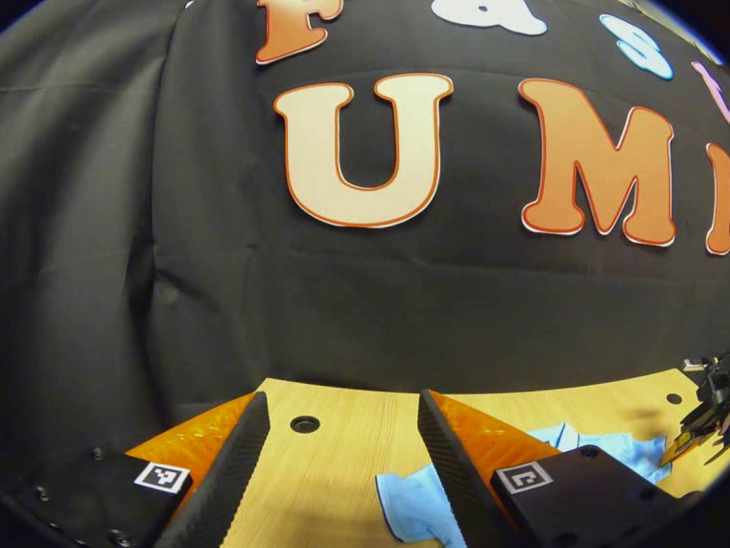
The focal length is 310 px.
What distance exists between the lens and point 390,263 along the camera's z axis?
562mm

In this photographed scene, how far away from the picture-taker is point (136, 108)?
422 millimetres

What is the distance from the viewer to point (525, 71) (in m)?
0.380

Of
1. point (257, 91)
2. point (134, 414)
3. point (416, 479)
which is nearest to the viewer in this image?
point (416, 479)

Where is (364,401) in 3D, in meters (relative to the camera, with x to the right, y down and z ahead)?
(0.001, 0.311, 0.609)

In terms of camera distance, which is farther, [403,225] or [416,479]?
[403,225]

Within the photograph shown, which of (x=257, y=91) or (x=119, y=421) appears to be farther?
(x=257, y=91)

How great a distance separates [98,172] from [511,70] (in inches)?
31.31

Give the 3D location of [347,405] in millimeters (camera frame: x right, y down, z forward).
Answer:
(-33, 316, 595)

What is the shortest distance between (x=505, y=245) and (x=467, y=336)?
0.211 meters

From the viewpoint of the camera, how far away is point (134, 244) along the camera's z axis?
0.475 meters

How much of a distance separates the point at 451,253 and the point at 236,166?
0.488m

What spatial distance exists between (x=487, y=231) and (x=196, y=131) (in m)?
0.636

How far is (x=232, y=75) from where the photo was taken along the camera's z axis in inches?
20.67

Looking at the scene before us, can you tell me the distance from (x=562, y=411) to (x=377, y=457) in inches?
15.88

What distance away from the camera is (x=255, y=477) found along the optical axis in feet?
1.211

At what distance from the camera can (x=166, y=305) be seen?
55.6 centimetres

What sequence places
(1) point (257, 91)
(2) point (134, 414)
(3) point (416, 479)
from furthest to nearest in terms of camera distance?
(1) point (257, 91), (2) point (134, 414), (3) point (416, 479)

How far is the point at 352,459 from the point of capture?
17.04 inches

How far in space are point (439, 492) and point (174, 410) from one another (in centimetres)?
57.9

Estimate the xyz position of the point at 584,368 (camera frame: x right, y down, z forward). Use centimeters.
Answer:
(49.0, 23.2, 52.0)

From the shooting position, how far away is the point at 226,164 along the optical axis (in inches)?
22.73

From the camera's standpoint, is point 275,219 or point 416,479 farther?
point 275,219
